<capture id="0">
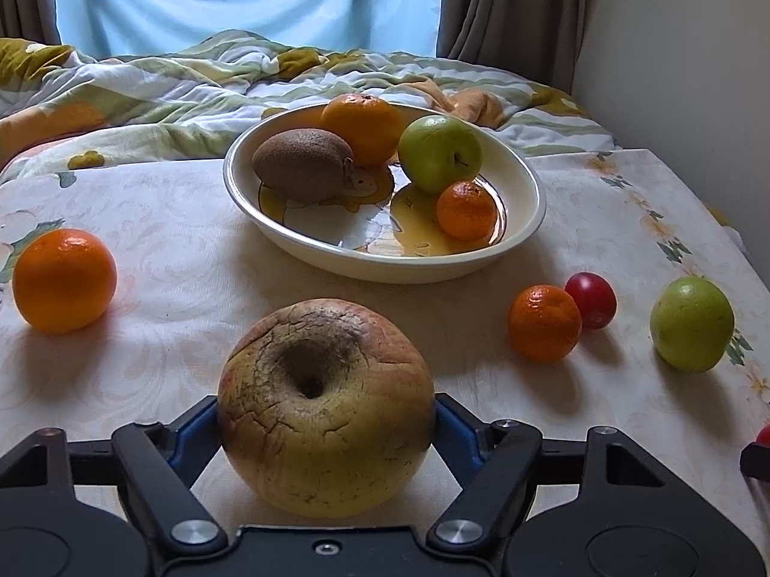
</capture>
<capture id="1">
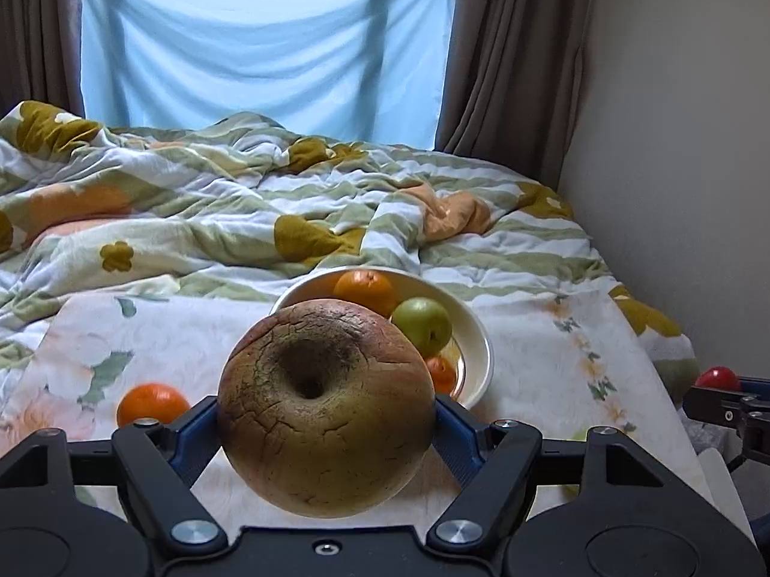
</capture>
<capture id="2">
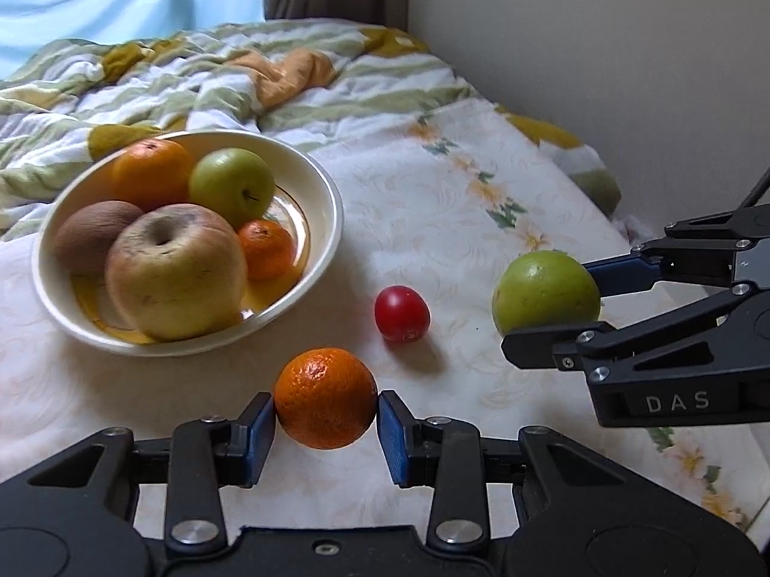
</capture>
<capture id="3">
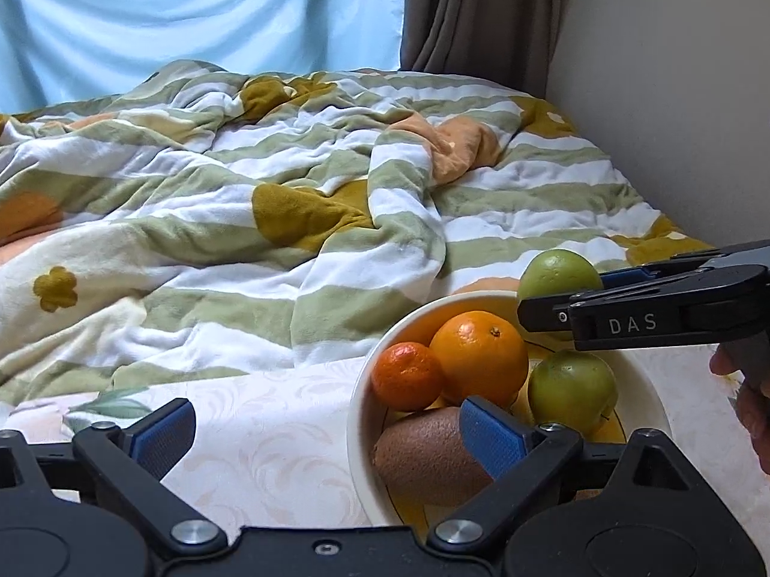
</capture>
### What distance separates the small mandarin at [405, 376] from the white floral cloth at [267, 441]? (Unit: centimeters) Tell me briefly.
Approximately 8.8 cm.

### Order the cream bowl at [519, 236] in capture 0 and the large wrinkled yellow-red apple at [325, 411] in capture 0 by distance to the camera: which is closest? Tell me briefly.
The large wrinkled yellow-red apple is nearer.

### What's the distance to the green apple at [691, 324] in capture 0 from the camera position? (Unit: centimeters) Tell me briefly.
About 17.2 cm.

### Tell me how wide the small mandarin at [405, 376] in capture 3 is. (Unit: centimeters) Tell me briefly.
Somewhere near 3.6 cm.

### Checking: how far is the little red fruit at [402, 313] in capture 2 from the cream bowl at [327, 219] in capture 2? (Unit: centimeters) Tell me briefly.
I get 7.6 cm.

